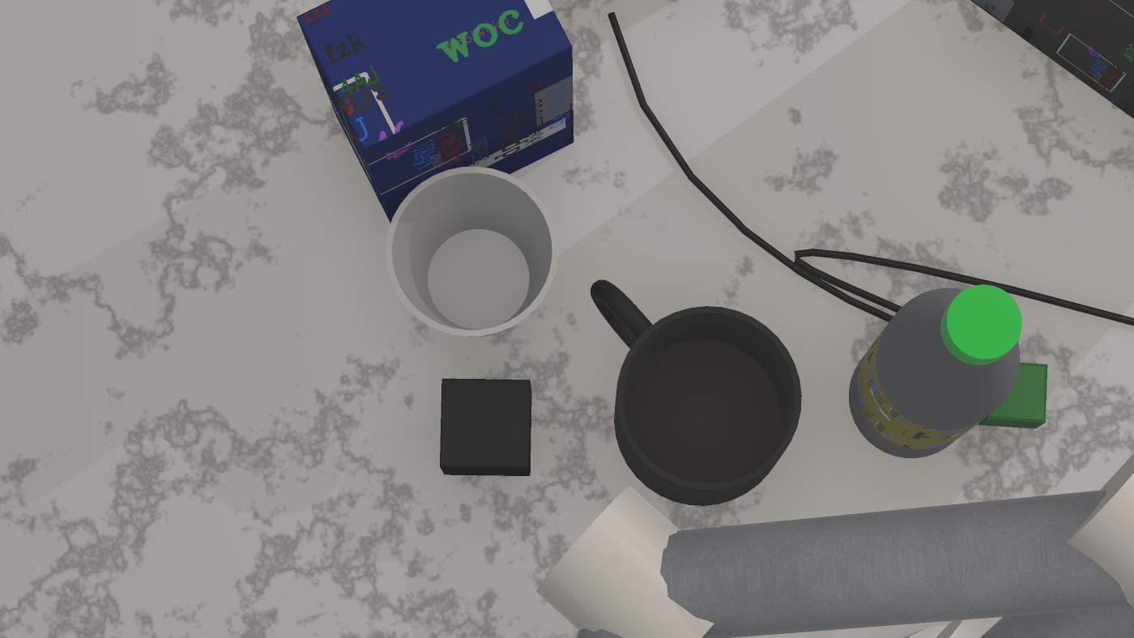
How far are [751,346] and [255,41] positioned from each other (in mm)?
292

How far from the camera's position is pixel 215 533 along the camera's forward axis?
122.3 centimetres

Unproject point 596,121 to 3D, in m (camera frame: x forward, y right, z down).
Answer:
(1.255, 0.015, -0.098)

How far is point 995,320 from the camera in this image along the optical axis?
39.51 inches

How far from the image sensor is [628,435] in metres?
1.146

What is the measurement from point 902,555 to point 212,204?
42.9 centimetres

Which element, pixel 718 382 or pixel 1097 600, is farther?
pixel 718 382

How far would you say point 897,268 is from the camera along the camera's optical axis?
1.240 metres

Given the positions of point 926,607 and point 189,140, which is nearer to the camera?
point 926,607

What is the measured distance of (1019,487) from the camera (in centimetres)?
122.4

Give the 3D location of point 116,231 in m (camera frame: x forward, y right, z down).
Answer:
(1.247, -0.222, -0.043)

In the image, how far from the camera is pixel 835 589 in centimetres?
99.9

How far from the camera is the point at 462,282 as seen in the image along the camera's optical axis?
1238 millimetres

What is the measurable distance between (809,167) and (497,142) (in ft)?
0.557

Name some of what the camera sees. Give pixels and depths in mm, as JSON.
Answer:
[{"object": "mug", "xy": [700, 399], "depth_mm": 1228}]

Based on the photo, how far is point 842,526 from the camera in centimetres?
100.8

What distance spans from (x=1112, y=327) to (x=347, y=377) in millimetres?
375
